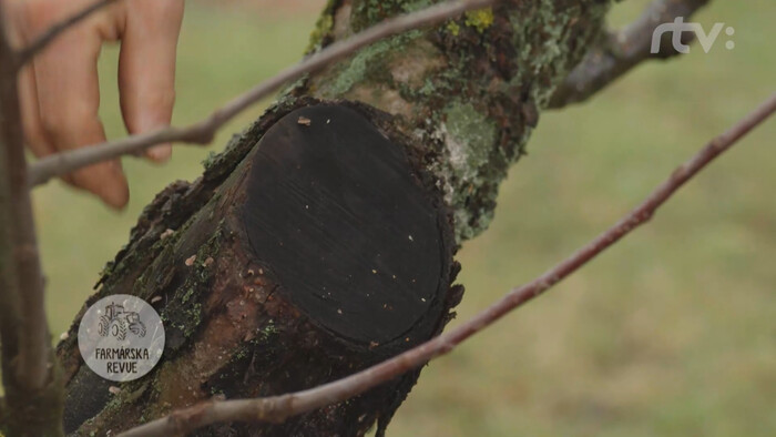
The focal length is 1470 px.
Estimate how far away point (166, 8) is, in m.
0.556
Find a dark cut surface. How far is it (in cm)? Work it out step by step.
Position in the image: (345, 226)
Edge pixels: (283, 120), (414, 342)
Span in pixels = √((414 − 283)² + (342 − 120)²) = 258 px
Actual span ≈ 10.5 cm
Distance = focal length × actual span / span in pixels = 1470 × 10.5 / 258 = 59.8 cm
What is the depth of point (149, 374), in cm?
61.1
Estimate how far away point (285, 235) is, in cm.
58.7
